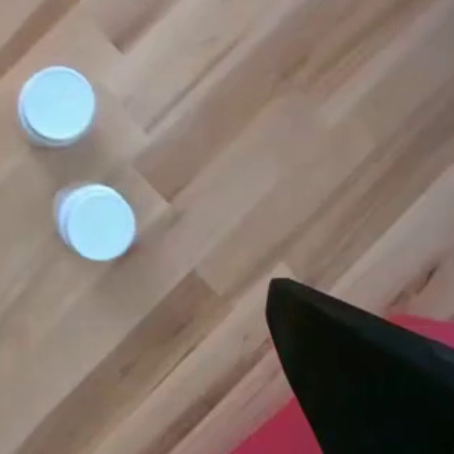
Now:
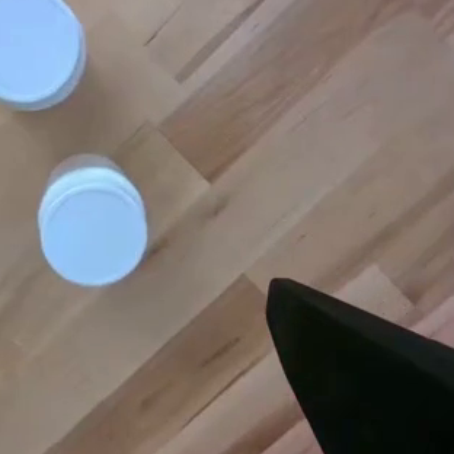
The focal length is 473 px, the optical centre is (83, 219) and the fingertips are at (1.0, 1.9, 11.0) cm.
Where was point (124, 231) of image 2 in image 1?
[122, 225]
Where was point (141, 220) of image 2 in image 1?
[132, 218]
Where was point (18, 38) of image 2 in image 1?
[58, 100]
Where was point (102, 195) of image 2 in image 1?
[108, 201]
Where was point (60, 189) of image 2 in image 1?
[78, 197]
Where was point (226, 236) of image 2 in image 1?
[179, 242]
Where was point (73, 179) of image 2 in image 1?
[85, 191]
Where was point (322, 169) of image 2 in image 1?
[243, 194]
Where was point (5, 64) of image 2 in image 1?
[50, 115]
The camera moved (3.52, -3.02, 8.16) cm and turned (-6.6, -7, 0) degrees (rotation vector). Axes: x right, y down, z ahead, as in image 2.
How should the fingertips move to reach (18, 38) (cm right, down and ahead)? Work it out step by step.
In image 1: (58, 100)
Lens distortion: small
Corrected for the turn = (58, 100) rotated by (6.6, 7, 0) degrees = (116, 40)
Shift in x = 116 - 18 = 98 px
Pixels from centre = 116 - 83 = 33 px
Depth = (focal length × move right - pixels from centre × move ahead) / shift = (473 × 3.52 - 33 × 8.16) / 98 = (1664.96 - 269.28) / 98 = 1395.68 / 98 = 14.2 cm
Right of the camera = (x - centre x) × depth / focal length = (18 - 83) × 14.2 / 473 = -2.0 cm
Down from the camera = (y - centre y) × depth / focal length = (38 - 219) × 14.2 / 473 = -5.4 cm
Offset = (right, down, depth) - fingertips = (-2.0, -5.4, 14.2) - (1.0, 1.9, 11.0) = (-3.0, -7.3, 3.2) cm
Between the fingers? no
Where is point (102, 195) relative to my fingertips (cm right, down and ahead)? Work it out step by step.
In image 1: (108, 201)
Lens distortion: small
Corrected for the turn = (108, 201) rotated by (6.6, 7, 0) degrees = (167, 145)
Shift in x = 167 - 102 = 65 px
Pixels from centre = 167 - 83 = 84 px
Depth = (focal length × move right - pixels from centre × move ahead) / shift = (473 × 3.52 - 84 × 8.16) / 65 = (1664.96 - 685.44) / 65 = 979.52 / 65 = 15.1 cm
Right of the camera = (x - centre x) × depth / focal length = (102 - 83) × 15.1 / 473 = 0.6 cm
Down from the camera = (y - centre y) × depth / focal length = (195 - 219) × 15.1 / 473 = -0.8 cm
Offset = (right, down, depth) - fingertips = (0.6, -0.8, 15.1) - (1.0, 1.9, 11.0) = (-0.4, -2.7, 4.1) cm
Between the fingers? no
